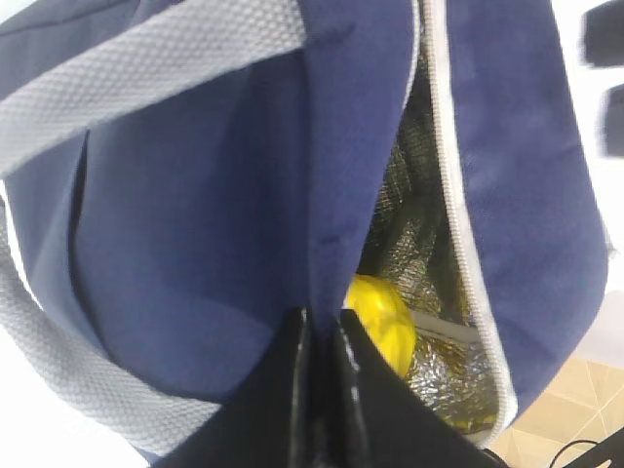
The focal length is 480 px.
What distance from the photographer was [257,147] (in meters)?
0.124

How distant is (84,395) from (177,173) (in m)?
0.068

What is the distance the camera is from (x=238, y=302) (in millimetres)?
132

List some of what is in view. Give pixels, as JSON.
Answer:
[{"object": "lumpy yellow pear", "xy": [382, 324]}]

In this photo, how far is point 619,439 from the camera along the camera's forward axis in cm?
57.3

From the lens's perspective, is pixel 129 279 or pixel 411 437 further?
pixel 129 279

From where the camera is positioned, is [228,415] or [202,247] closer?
[228,415]

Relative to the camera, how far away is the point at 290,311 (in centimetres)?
11.3

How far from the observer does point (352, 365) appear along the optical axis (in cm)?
8.9

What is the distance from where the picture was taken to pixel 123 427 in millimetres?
133

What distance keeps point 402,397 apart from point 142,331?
86mm

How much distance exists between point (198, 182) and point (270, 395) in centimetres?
6.6

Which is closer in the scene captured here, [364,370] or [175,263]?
[364,370]

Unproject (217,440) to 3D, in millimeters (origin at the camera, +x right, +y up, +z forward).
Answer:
(-13, -30, 66)

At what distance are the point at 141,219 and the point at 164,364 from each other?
0.042 m

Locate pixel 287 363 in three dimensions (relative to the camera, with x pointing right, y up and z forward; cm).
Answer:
(-0.5, -2.7, 9.0)

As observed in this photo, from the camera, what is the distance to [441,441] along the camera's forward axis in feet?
0.217

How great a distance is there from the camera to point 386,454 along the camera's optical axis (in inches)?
2.46
